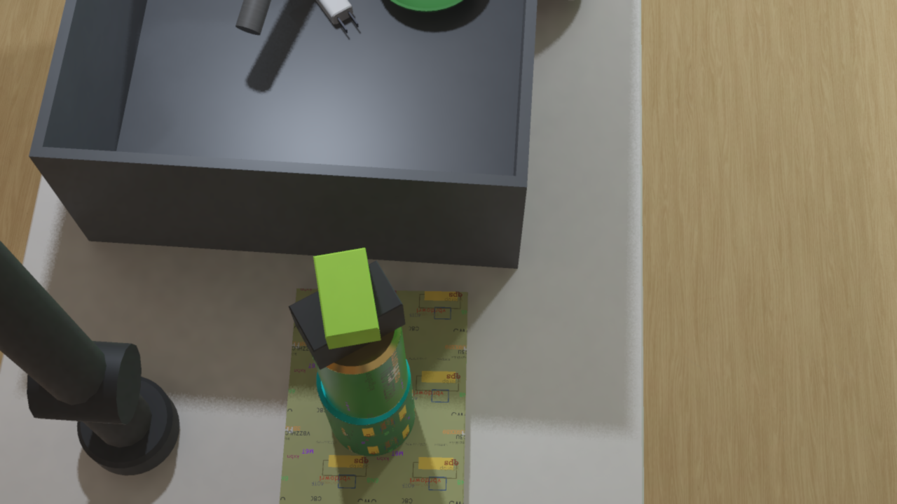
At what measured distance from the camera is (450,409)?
104.0 centimetres

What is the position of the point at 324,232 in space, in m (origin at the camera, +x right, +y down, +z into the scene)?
(-0.110, -0.018, 1.061)

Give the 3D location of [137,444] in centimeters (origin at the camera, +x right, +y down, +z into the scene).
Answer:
(-26.1, 16.2, 100.9)

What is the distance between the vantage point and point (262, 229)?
1.066m

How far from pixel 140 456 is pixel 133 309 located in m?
0.151

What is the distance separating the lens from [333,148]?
1.154 meters

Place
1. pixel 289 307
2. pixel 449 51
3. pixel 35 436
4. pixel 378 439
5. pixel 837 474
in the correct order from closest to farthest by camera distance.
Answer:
pixel 289 307 < pixel 378 439 < pixel 35 436 < pixel 449 51 < pixel 837 474

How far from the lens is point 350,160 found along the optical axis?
3.769 feet

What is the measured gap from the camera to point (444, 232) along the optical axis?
3.423 ft

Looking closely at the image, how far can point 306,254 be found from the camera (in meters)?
1.112

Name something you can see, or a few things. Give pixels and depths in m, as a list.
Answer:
- block [346,298]: 0.766 m

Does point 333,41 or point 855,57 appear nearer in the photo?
point 333,41

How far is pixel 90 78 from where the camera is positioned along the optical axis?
1069 mm

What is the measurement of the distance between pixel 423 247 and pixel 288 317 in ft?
0.456

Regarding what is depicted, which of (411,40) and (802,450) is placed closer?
(411,40)

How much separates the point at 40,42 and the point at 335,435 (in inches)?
55.48

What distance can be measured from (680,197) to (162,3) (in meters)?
1.065

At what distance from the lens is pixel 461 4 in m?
1.217
